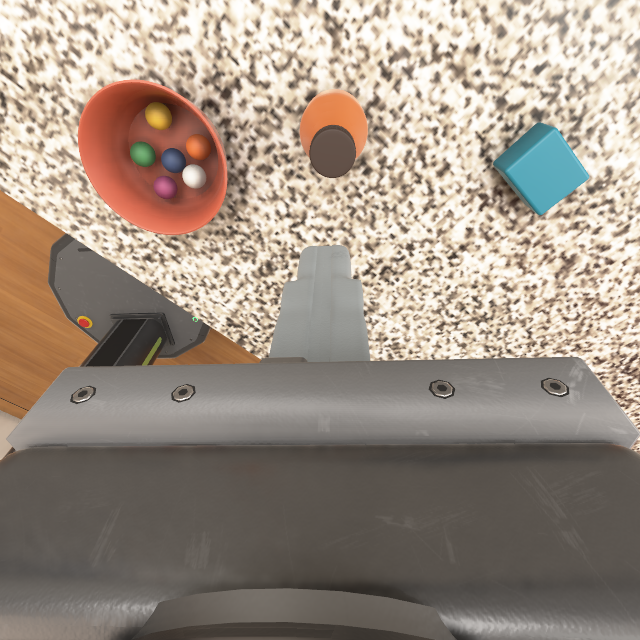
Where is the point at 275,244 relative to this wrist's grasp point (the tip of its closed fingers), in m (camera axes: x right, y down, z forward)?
(-0.048, -0.054, 0.217)

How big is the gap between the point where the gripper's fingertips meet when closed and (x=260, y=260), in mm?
241

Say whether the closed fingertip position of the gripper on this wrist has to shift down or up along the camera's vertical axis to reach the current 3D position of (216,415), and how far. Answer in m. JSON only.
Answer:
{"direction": "down", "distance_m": 0.041}

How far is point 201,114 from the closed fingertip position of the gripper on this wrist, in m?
0.186

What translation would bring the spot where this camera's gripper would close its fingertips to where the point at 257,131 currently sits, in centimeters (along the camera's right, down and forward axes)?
(-5.6, -13.8, 15.7)

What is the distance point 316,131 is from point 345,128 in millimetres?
19

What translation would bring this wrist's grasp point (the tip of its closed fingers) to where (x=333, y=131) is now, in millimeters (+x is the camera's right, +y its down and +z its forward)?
(5, -85, 51)

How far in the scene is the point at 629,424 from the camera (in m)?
0.062

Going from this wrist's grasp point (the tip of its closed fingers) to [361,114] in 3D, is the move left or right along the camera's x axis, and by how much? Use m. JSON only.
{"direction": "right", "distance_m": 0.027}

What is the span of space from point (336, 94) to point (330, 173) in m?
0.080

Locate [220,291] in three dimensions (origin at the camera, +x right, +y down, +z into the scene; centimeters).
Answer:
(-11.1, -3.2, 41.5)

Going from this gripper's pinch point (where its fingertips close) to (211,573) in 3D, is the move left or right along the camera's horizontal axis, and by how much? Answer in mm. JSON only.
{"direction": "left", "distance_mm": 16}

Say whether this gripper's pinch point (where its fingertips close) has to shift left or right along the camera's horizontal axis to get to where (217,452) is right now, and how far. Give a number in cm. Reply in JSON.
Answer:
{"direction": "left", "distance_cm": 2.0}

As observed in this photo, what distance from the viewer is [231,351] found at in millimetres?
1630

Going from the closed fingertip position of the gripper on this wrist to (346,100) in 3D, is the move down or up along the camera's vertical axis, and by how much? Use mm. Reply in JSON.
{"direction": "up", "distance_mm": 131}

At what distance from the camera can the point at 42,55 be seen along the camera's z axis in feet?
0.963

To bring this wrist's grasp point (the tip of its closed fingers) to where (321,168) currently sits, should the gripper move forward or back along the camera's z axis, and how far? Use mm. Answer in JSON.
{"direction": "forward", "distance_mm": 63}

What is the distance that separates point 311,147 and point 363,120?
0.243ft

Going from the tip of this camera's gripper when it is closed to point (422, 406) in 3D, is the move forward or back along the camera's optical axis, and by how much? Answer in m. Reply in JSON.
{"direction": "back", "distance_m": 0.094}

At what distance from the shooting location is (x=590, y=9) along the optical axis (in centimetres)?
26.6
